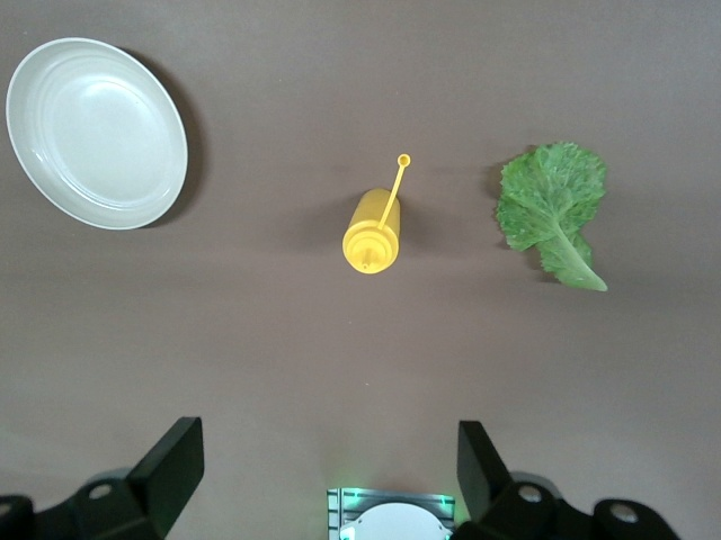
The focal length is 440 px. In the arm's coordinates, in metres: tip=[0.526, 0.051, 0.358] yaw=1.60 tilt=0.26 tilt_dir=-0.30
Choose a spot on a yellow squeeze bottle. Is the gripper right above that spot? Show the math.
Yellow squeeze bottle: pixel (372, 231)
Going straight down, the gripper lands at: (368, 256)
Error right in the picture ≈ 0.003 m
Error up in the picture ≈ 0.021 m
Picture right, in the arm's axes = (cos(yaw), sin(yaw)) = (cos(1.60), sin(1.60)) = (-0.029, 1.000)
Picture up, in the arm's axes = (-sin(yaw), cos(yaw)) = (-1.000, -0.029)
Move = error right * picture right + error up * picture up = 0.003 * (-0.029, 1.000) + 0.021 * (-1.000, -0.029) = (-0.021, 0.002) m
Goal = tip + move = (0.526, 0.051) + (-0.021, 0.002) = (0.505, 0.053) m
Length of the move = sqrt((-0.021)^2 + 0.002^2) = 0.021 m
Lined up (within 0.02 m)? 0.021 >= 0.02, so no
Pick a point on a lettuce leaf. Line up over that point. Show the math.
Lettuce leaf: pixel (552, 208)
Going straight down, the gripper lands at: (368, 256)
Error right in the picture ≈ 0.186 m
Error up in the picture ≈ 0.014 m
Picture right, in the arm's axes = (cos(yaw), sin(yaw)) = (cos(1.60), sin(1.60)) = (-0.029, 1.000)
Picture up, in the arm's axes = (-sin(yaw), cos(yaw)) = (-1.000, -0.029)
Move = error right * picture right + error up * picture up = 0.186 * (-0.029, 1.000) + 0.014 * (-1.000, -0.029) = (-0.019, 0.186) m
Goal = tip + move = (0.526, 0.051) + (-0.019, 0.186) = (0.507, 0.237) m
Length of the move = sqrt((-0.019)^2 + 0.186^2) = 0.187 m
Lined up to begin with (within 0.02 m)? 0.187 >= 0.02, so no
